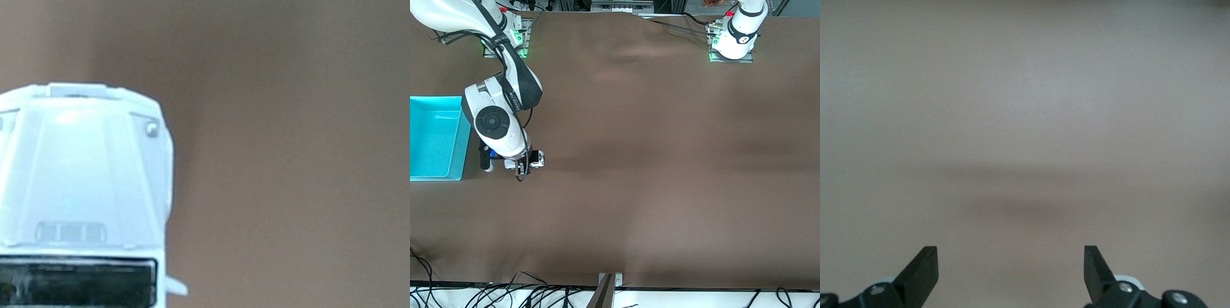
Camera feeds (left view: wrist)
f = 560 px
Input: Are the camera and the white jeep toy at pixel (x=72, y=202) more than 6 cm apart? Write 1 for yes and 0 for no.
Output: 1
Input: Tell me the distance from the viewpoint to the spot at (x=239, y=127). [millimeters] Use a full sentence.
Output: The spot at (x=239, y=127) has a depth from the camera of 330 mm.
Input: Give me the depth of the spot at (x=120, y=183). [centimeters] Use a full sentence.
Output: The z-distance from the camera to the spot at (x=120, y=183) is 14 cm.
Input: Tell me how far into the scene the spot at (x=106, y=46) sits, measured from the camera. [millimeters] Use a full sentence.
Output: The spot at (x=106, y=46) has a depth from the camera of 311 mm.
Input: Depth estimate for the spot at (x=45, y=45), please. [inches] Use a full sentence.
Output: The spot at (x=45, y=45) lies at roughly 12 in from the camera.
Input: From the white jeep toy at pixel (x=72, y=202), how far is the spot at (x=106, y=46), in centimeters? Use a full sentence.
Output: The estimated distance from the spot at (x=106, y=46) to the white jeep toy at pixel (x=72, y=202) is 19 cm.
